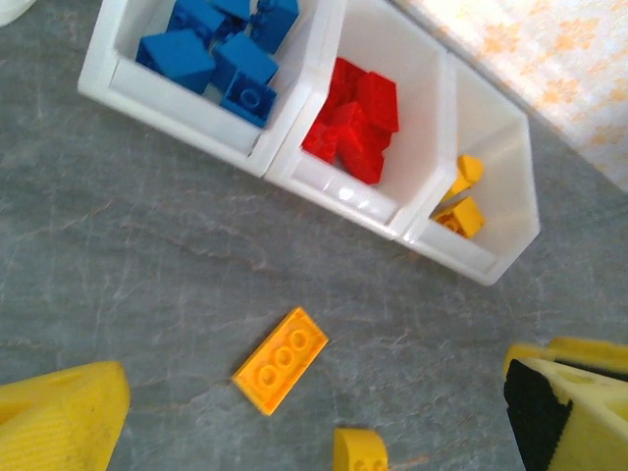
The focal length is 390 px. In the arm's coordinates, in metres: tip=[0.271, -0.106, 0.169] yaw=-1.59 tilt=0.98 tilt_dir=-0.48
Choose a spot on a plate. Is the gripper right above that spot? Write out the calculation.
Plate: at (280, 358)
Where the gripper would land: (160, 387)
Error right in the picture ≈ 0.071 m
Error up in the picture ≈ 0.018 m
Picture right, in the arm's axes = (cos(yaw), sin(yaw)) = (cos(-1.59), sin(-1.59)) = (-0.019, -1.000)
Picture up, in the arm's axes = (-sin(yaw), cos(yaw)) = (1.000, -0.019)
Move = error right × picture right + error up × picture up = 0.071 × (-0.019, -1.000) + 0.018 × (1.000, -0.019) = (0.017, -0.071) m
New position = tip + move = (0.271, -0.106) + (0.017, -0.071) = (0.288, -0.177) m
Distance to move = √(0.017² + (-0.071)²) = 0.073 m
Lined up (within 0.02 m)? 0.073 ≥ 0.02, so no
